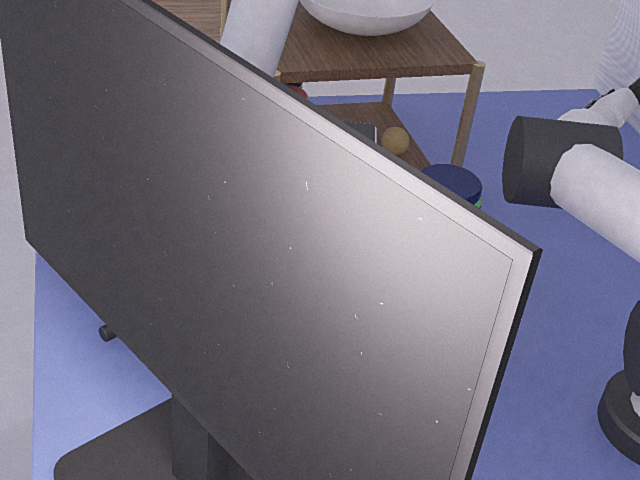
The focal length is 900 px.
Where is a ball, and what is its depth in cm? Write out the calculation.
Location: (395, 140)
Endpoints: (384, 133), (407, 147)
Apparent size = √((407 - 384)² + (147 - 133)²) = 27 px
Real size ≈ 4.0 cm
Distance = focal length · real size / apparent size = 900 · 4.0 / 27 = 133.3 cm
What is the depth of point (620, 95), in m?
1.097
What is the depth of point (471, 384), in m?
0.470
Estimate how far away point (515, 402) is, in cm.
99.7
